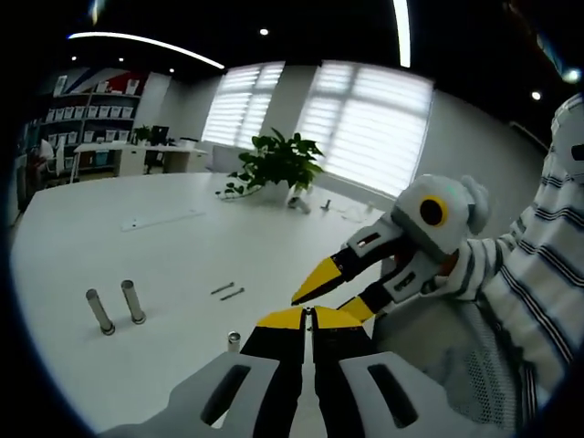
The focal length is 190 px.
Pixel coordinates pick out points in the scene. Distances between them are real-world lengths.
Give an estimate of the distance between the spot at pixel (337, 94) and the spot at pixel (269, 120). 1.14 meters
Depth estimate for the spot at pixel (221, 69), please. 3.15 meters
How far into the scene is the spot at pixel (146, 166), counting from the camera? 2.65 meters
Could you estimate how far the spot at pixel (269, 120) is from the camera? 2.75 meters
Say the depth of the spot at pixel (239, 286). 0.33 meters
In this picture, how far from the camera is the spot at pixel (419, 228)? 0.15 meters
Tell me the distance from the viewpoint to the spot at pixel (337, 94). 2.27 meters
